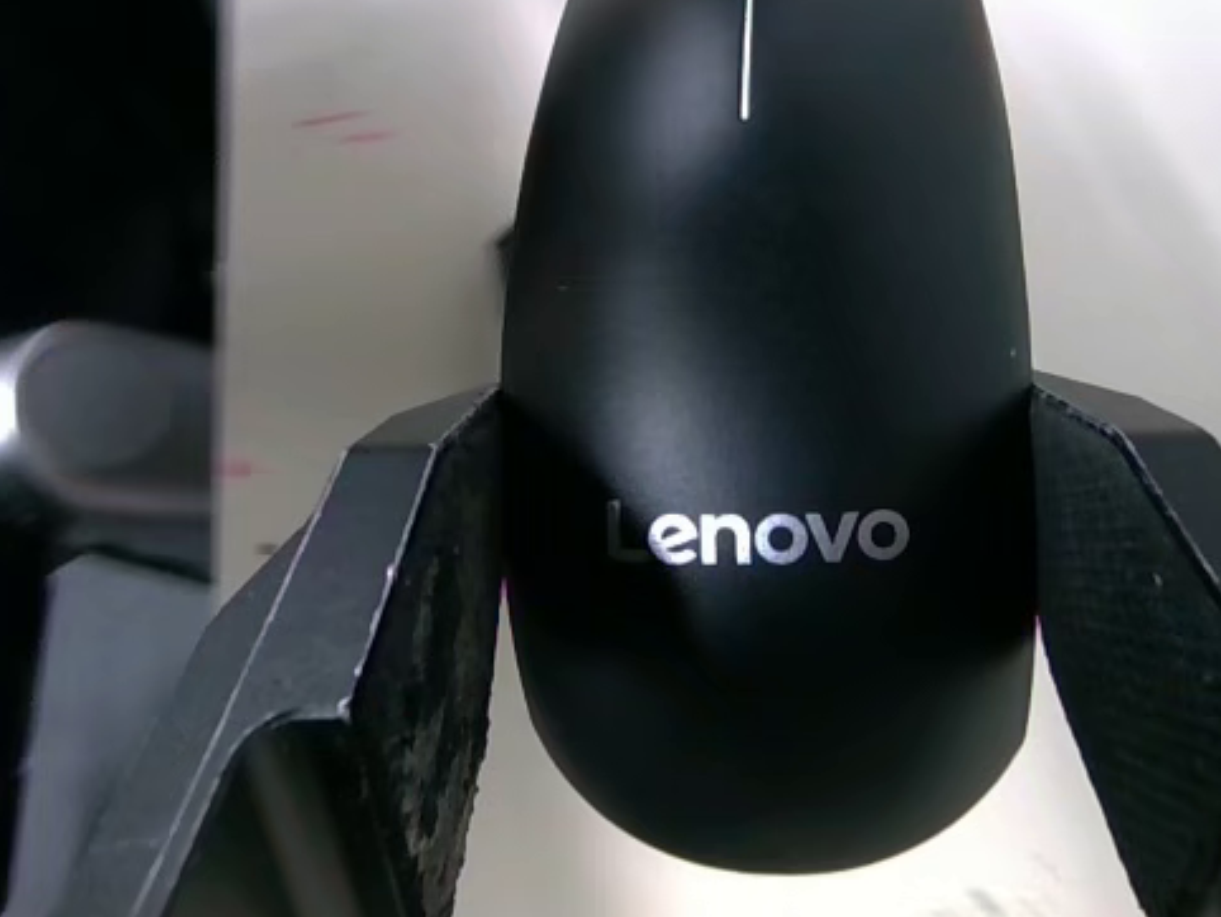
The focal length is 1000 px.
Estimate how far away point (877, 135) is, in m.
0.095
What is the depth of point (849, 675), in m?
0.081
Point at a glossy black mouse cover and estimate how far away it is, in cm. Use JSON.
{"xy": [771, 477], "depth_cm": 8.3}
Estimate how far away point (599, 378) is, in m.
0.090
